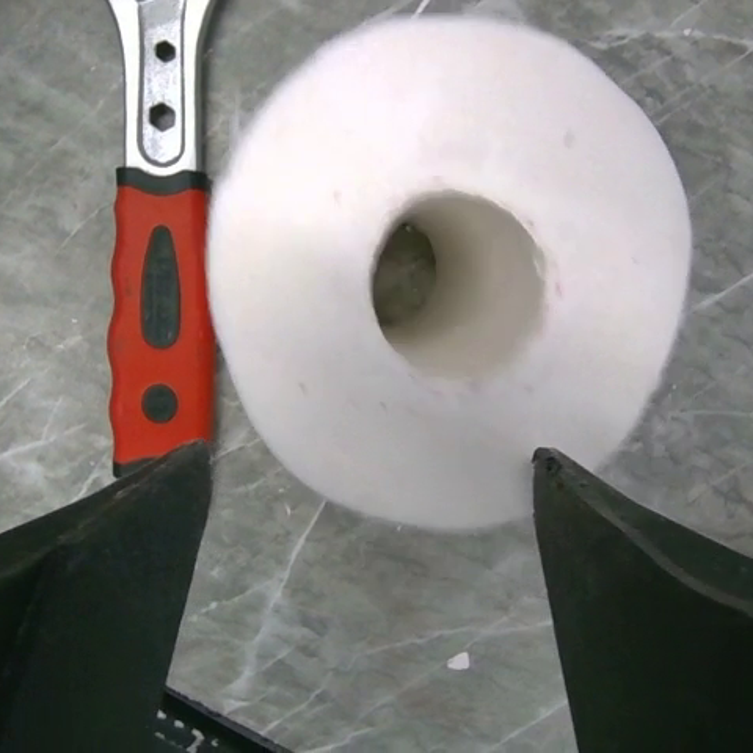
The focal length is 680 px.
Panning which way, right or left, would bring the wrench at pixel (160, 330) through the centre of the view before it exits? left
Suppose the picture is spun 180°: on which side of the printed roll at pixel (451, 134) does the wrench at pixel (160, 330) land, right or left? right
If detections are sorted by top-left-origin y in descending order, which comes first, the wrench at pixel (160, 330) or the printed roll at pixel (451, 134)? the wrench
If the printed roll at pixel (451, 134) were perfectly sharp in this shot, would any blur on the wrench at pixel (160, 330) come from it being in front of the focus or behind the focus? behind the focus
